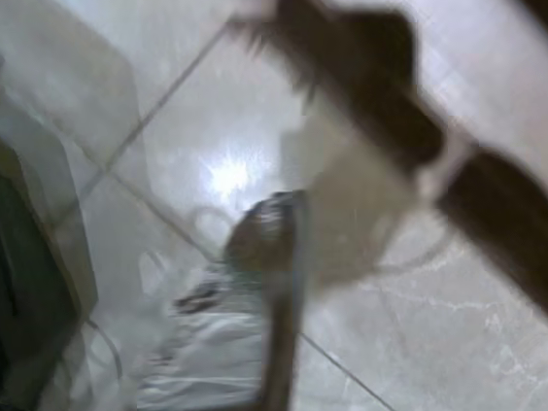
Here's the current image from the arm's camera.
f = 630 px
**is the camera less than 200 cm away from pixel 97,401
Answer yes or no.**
Yes.

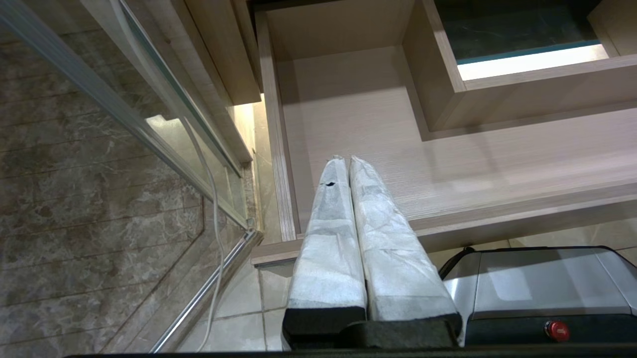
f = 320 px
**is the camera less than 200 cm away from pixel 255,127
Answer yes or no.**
Yes.

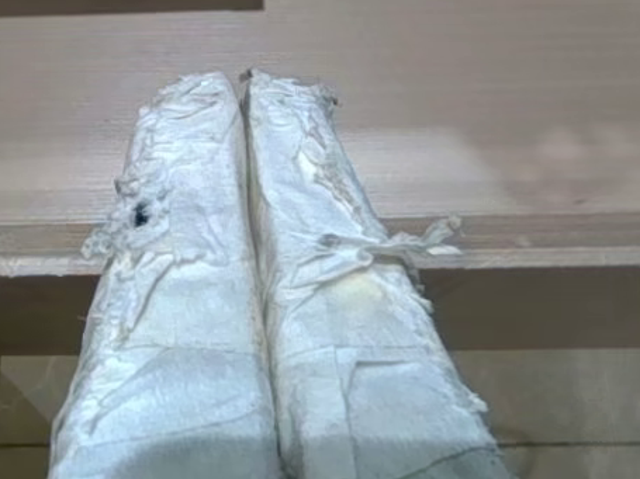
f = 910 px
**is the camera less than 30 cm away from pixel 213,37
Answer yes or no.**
No.

